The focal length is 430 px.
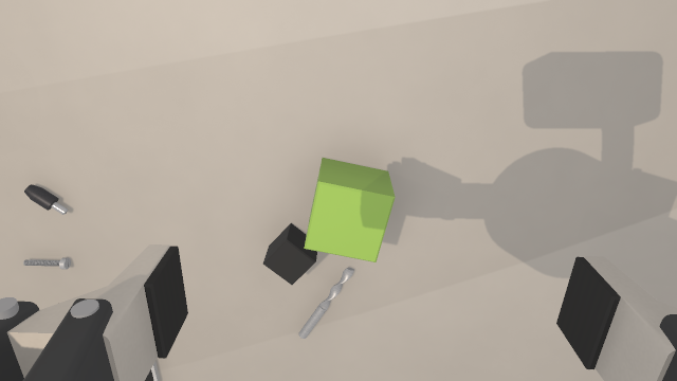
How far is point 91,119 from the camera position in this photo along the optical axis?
1.025 ft

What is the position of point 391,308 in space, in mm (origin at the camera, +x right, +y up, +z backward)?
(47, -103, -374)

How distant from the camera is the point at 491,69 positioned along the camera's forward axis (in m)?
0.294

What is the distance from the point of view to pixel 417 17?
282 millimetres

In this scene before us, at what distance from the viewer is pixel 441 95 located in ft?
0.990

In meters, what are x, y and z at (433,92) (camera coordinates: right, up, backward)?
(0.066, 0.069, -0.301)

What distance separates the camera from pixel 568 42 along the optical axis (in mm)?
287

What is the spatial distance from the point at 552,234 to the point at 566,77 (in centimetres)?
12.3

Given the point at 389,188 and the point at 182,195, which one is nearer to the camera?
the point at 389,188

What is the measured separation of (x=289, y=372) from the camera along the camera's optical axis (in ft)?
1.325

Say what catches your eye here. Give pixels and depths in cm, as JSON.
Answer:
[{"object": "bolt", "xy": [60, 264], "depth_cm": 35.1}, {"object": "block", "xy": [290, 255], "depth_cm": 32.1}, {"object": "plug", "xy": [44, 198], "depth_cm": 32.7}]

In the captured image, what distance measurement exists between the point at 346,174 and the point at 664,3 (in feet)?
0.765

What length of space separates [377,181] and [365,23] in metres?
0.105

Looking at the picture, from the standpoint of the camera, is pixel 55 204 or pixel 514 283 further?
pixel 514 283

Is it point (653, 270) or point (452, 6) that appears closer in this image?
point (452, 6)

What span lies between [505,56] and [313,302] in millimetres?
245

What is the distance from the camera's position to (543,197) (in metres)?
0.331

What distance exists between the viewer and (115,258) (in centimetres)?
35.8
